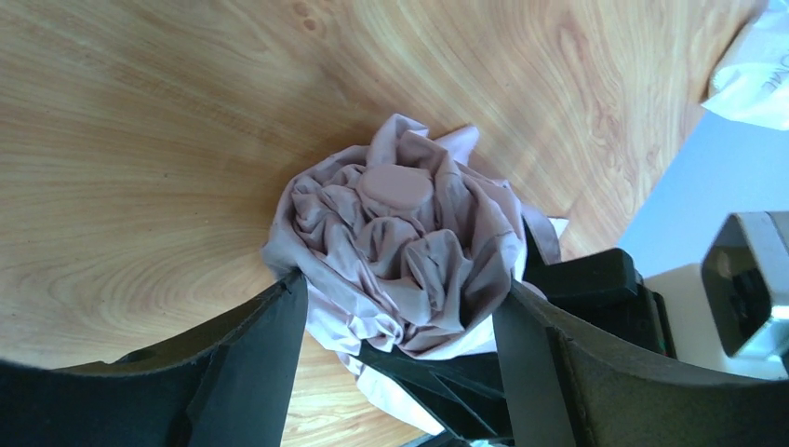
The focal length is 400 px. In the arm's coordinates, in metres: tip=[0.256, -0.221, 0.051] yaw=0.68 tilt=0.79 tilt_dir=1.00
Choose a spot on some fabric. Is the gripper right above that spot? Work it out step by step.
Fabric: pixel (398, 230)
Spot straight below the gripper: (397, 274)
Offset right in the image: about -0.005 m
Offset up in the image: about 0.027 m
Image right, in the arm's axes = (cos(yaw), sin(yaw)) = (cos(0.68), sin(0.68)) = (0.778, 0.629)
Image up, in the arm's axes = (-sin(yaw), cos(yaw)) = (-0.629, 0.778)
Move = offset right * image right + offset up * image up = -0.005 * (0.778, 0.629) + 0.027 * (-0.629, 0.778) = (-0.021, 0.018) m
Target = tip + move = (0.256, -0.221) + (-0.021, 0.018) = (0.235, -0.203) m
Length of the move = sqrt((-0.021)^2 + 0.018^2) = 0.028 m
Lined up (within 0.02 m)? 0.028 >= 0.02, so no
